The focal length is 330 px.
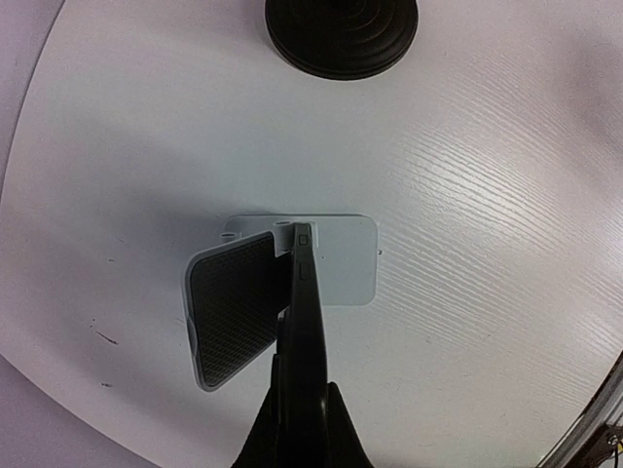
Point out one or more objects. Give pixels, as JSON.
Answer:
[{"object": "phone", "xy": [303, 322]}]

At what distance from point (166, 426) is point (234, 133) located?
0.297m

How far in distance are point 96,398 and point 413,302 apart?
1.138 feet

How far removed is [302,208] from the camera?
0.780 feet

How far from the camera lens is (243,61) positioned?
22.4 cm

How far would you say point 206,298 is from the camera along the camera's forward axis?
0.124 meters

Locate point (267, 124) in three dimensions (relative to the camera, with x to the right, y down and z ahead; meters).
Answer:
(-0.025, -0.075, 0.230)

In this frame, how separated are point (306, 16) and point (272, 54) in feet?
0.126

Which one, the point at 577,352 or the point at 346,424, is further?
the point at 577,352

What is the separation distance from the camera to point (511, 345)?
24.3 centimetres

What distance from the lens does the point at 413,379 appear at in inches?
10.03

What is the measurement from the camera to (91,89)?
23.5cm

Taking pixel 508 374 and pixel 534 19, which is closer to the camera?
pixel 534 19

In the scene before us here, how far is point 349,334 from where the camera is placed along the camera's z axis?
0.826 ft

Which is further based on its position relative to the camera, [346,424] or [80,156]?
[80,156]

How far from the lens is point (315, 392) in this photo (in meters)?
0.067

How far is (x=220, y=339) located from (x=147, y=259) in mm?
159

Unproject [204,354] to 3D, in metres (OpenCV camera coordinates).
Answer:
(-0.038, 0.049, 0.121)
